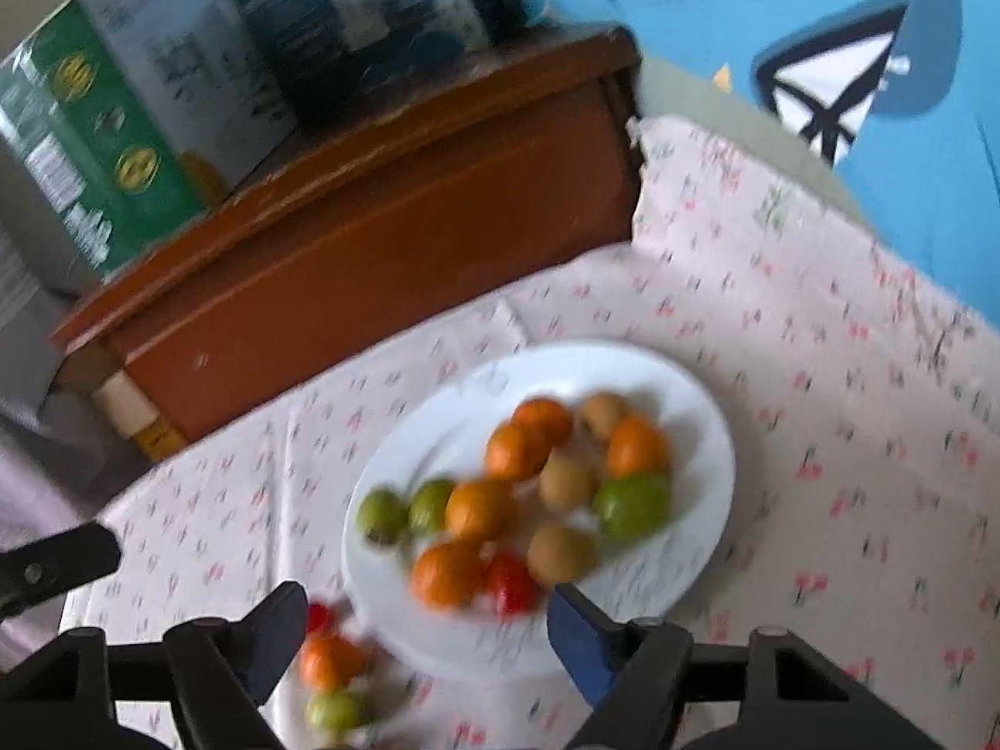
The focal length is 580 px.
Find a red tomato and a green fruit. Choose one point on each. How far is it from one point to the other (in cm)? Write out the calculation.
Red tomato: pixel (511, 586), depth ≈ 23.9 cm
Green fruit: pixel (632, 506), depth ≈ 22.9 cm
Difference across the image ≈ 6.1 cm
Depth difference = 23.9 − 22.9 = 1.0 cm
Straight-line distance = √(difference across the image² + depth difference²) = √(6.1² + 1.0²) = 6.2 cm
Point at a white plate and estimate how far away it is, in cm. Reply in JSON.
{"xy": [438, 439], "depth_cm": 34.2}
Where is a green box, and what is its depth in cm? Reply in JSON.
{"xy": [138, 104], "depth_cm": 29.1}
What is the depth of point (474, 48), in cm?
45.0
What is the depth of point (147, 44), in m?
0.301
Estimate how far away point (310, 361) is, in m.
0.456
